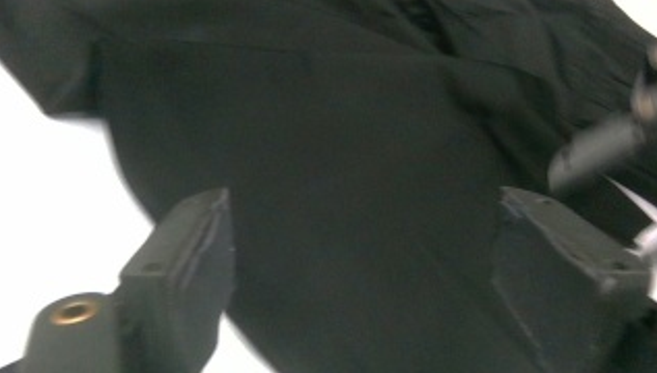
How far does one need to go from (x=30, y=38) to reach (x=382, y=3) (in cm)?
17.9

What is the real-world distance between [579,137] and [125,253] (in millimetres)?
248

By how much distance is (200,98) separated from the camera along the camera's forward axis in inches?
7.34

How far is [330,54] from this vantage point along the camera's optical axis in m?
0.225

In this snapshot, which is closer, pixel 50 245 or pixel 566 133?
pixel 50 245

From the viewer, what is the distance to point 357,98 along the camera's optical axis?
8.46 inches

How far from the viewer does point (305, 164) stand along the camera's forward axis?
0.187 metres

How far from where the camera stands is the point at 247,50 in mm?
209

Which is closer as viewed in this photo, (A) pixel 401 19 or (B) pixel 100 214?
(B) pixel 100 214

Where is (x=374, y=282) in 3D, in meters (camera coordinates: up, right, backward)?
(-0.037, 0.017, -0.172)

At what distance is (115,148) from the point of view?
168 mm

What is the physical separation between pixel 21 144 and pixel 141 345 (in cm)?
13.0

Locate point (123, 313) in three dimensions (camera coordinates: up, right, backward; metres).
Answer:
(-0.019, -0.030, -0.066)

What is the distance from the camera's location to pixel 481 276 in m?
0.190

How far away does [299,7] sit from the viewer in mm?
237

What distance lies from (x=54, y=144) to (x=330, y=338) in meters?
0.122

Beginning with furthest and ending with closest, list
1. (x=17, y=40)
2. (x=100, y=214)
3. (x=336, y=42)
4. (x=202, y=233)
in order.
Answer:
1. (x=336, y=42)
2. (x=17, y=40)
3. (x=100, y=214)
4. (x=202, y=233)

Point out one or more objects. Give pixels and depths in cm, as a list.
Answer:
- garment (347, 183): 19.1 cm
